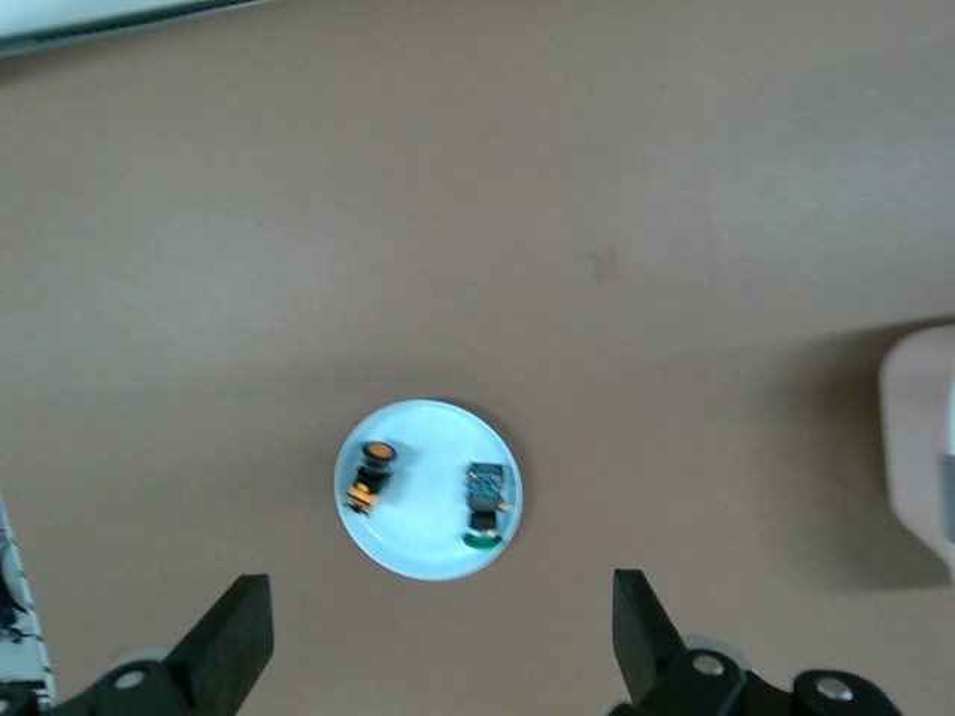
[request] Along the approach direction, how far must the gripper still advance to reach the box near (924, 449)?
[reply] Roughly 27.2 cm.
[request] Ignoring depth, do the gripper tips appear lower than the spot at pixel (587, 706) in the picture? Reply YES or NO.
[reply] NO.
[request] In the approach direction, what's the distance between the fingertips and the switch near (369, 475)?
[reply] Still 38.2 cm.
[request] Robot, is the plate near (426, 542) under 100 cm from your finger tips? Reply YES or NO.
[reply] YES
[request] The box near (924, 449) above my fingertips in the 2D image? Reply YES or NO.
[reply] YES.
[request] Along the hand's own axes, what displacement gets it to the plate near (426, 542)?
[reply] In the end effector's own frame, reaching the plate near (426, 542) takes a move of 4.8 cm to the left, 15.7 cm down and 41.6 cm forward.
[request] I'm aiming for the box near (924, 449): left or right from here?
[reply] Right, as far as I can tell.
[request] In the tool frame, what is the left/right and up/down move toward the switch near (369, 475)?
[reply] Move the gripper 9.8 cm to the left and 7.7 cm down.
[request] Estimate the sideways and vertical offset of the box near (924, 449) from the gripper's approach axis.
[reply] The sideways and vertical offset from the gripper's axis to the box near (924, 449) is 34.7 cm to the right and 2.7 cm down.
